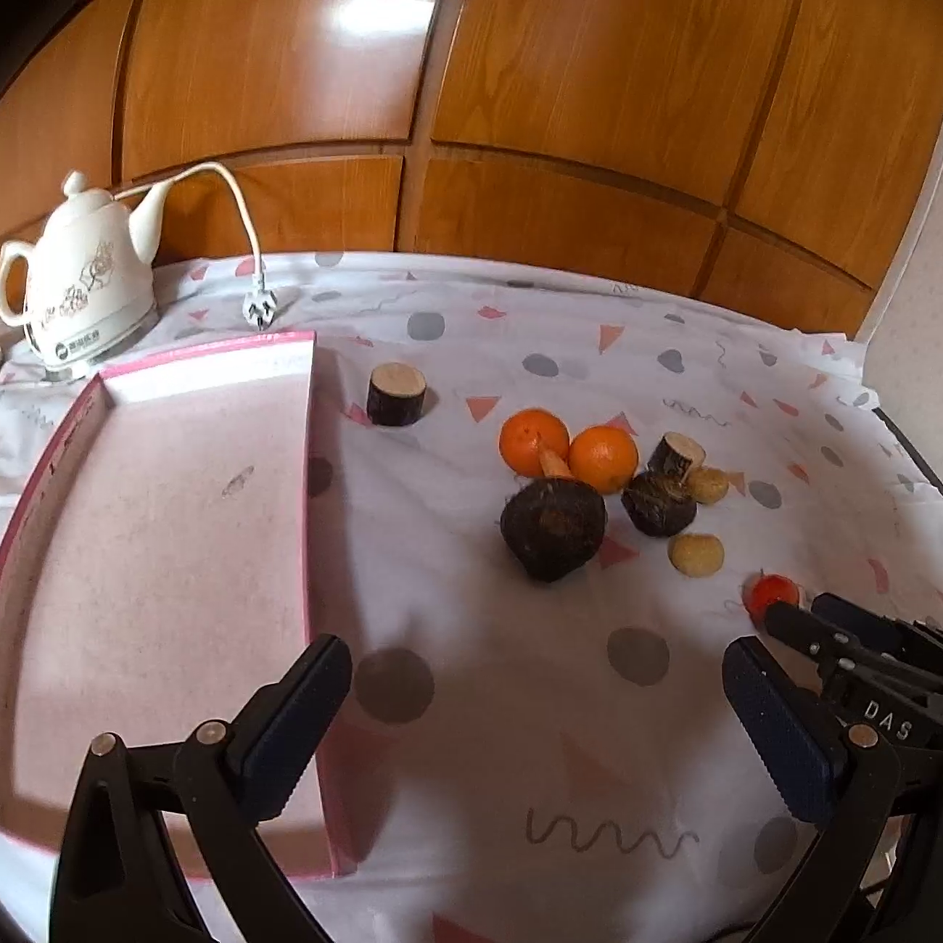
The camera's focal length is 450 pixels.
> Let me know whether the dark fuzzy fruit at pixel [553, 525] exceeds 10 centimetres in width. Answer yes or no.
no
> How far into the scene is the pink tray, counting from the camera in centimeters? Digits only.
18.2
